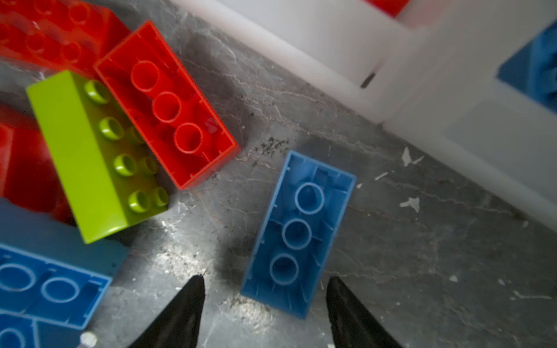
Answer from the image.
- how far left or right do the fingers have to go to be in line with the upside-down blue brick @ [296, 232]
Answer in cm. Tell me briefly.
- Best guess: 1.5 centimetres to the right.
- to point at the green brick @ [93, 154] how must the gripper move in left right and up down
Answer in cm. Answer in a sentence.
- The offset is 6.8 centimetres to the left and 5.9 centimetres up.
- What is the lateral distance, with direction, from the gripper tips to the upside-down red brick @ [165, 105] in cm? Tell me briefly.
- 4.5 centimetres to the left, approximately.
- how much further does the gripper need to advance to be level with the upside-down red brick @ [165, 105]
Answer in cm. Answer in a sentence.
- It's 3.2 centimetres.
